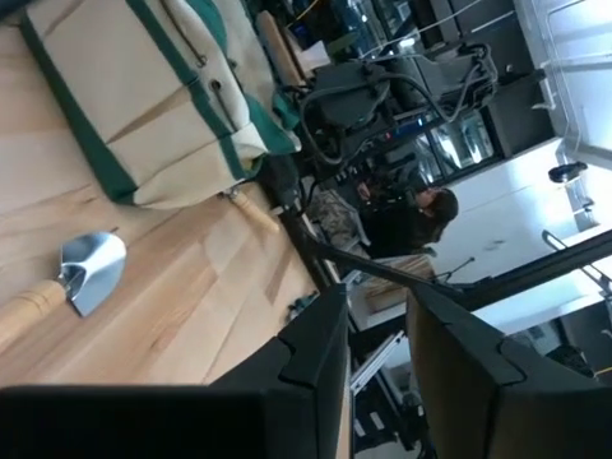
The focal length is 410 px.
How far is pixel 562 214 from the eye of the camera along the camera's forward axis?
3.620m

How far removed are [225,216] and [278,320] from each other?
15.3cm

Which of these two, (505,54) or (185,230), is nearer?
(185,230)

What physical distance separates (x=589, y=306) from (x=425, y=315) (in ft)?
13.804

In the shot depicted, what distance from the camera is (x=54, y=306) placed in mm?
254

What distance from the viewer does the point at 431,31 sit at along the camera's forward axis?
3415 mm

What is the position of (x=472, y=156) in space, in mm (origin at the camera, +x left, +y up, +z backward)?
(-1559, 687, -3741)

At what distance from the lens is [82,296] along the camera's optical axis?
27.3cm

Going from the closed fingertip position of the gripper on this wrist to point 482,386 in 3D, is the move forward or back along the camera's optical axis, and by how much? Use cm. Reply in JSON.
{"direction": "back", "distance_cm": 4.9}

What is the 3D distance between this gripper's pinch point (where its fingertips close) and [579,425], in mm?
70

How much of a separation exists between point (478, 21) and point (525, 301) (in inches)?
97.78

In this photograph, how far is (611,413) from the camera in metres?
0.034

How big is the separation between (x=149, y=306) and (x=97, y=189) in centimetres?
10.1

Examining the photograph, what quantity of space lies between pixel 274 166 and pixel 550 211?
12.273 feet

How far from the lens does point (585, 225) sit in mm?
3510

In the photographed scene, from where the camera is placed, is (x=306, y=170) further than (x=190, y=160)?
Yes

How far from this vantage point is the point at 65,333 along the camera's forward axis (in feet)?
0.836

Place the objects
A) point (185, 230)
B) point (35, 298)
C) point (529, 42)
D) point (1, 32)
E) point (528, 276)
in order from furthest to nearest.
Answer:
point (529, 42) > point (528, 276) > point (185, 230) > point (1, 32) > point (35, 298)

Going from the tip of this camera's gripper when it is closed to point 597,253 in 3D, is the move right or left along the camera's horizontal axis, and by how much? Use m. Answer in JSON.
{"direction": "right", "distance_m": 0.480}

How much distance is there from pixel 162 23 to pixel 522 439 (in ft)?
1.087

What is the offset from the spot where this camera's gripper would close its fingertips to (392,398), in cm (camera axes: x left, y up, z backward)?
(-15.8, -32.8, -72.5)

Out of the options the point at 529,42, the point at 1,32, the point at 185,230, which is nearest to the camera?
the point at 1,32

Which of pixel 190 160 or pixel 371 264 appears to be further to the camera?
pixel 371 264

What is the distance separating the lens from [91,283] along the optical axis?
0.915ft

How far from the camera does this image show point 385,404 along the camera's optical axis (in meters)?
0.822

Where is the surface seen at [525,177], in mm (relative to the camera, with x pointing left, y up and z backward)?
(-2055, 484, -3681)

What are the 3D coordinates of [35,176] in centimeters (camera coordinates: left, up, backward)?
(17.8, 3.5, -28.7)
